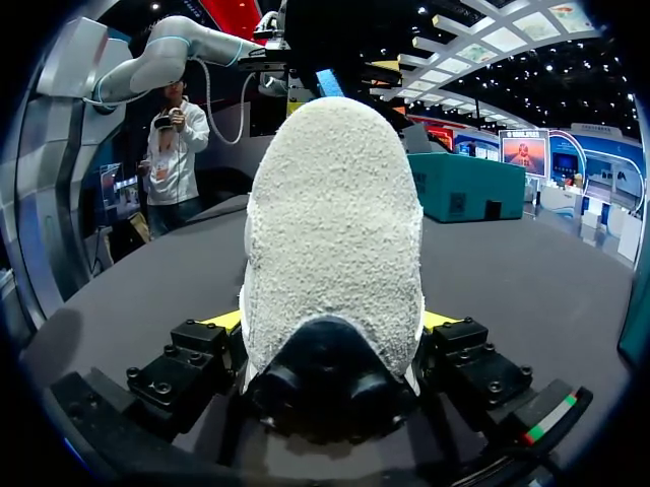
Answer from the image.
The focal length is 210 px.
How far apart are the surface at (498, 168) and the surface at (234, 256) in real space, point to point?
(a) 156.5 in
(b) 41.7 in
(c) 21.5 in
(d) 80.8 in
c
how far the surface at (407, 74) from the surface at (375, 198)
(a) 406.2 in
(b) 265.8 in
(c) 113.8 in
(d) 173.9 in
b
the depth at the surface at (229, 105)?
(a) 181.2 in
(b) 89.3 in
b
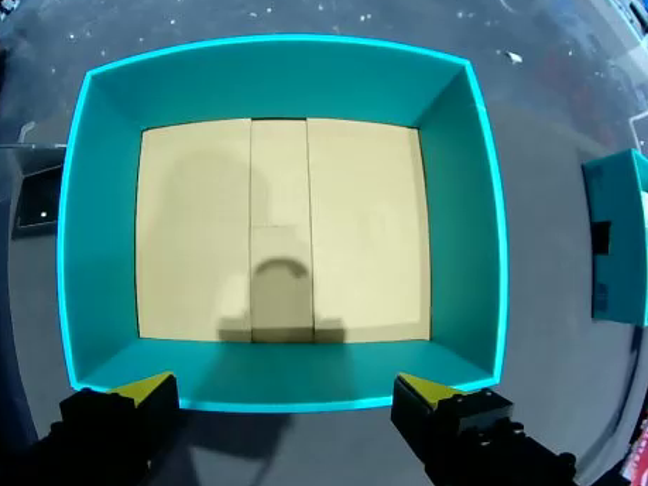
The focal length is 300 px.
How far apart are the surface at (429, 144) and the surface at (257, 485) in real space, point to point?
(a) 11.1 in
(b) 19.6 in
b
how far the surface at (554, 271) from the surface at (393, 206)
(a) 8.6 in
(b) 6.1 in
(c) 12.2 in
c
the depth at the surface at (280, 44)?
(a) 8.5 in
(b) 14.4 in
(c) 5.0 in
a
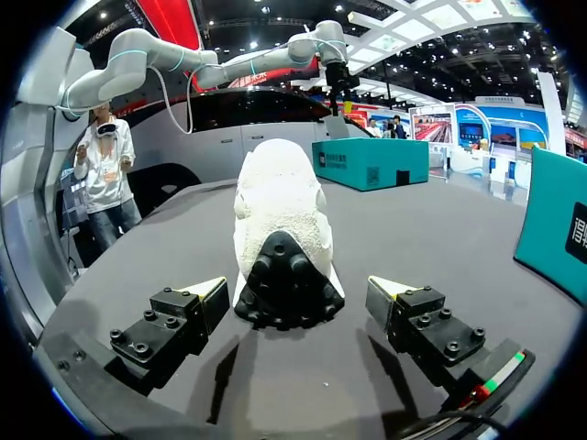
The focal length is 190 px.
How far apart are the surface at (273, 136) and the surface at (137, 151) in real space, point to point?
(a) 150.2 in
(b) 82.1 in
b
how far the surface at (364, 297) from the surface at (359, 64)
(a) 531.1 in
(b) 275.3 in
b
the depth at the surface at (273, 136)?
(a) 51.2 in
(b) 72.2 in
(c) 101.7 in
c
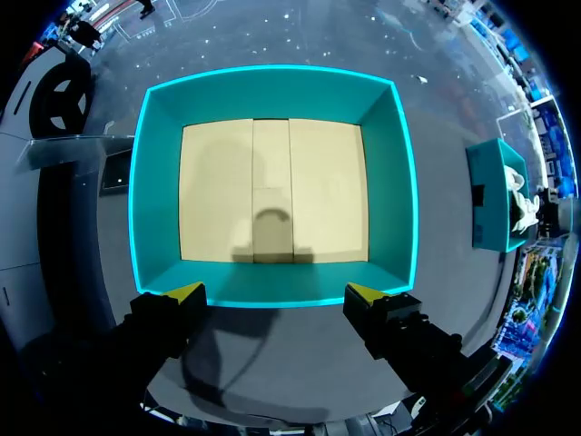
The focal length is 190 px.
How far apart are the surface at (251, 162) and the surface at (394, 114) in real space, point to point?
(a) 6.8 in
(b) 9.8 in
b
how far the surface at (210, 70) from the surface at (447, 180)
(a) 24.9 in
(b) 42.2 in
a
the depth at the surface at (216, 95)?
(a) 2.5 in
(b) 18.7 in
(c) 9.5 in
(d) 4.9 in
c
